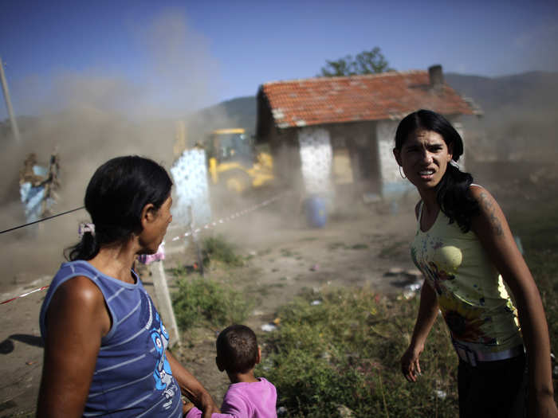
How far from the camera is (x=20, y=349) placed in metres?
2.18

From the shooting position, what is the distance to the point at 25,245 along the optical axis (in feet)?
22.3

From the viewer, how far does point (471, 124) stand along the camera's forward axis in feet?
128

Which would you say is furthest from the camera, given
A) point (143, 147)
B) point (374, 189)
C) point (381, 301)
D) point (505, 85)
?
point (505, 85)

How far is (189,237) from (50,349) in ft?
27.4

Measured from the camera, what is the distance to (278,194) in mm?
13594

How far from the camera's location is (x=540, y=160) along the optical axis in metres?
19.7

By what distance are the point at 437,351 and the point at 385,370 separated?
57 cm

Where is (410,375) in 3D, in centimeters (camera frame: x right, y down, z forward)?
(78, 99, 194)

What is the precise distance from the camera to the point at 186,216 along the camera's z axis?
980 centimetres

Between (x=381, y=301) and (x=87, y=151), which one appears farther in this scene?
(x=87, y=151)

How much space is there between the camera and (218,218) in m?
11.7

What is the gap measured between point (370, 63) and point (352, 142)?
78.2ft

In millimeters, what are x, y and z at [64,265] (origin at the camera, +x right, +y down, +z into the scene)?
(-661, 174, 1005)

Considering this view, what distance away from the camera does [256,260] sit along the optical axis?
25.1ft

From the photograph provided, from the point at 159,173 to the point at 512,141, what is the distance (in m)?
29.9

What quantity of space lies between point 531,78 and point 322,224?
7032cm

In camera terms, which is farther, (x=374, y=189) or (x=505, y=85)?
(x=505, y=85)

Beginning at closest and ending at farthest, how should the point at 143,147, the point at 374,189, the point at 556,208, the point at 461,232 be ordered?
the point at 461,232 < the point at 556,208 < the point at 374,189 < the point at 143,147

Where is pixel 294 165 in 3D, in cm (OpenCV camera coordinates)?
(65, -184, 1370)

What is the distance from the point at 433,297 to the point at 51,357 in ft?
5.85

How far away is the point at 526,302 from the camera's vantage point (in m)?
1.30

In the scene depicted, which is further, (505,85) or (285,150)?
(505,85)
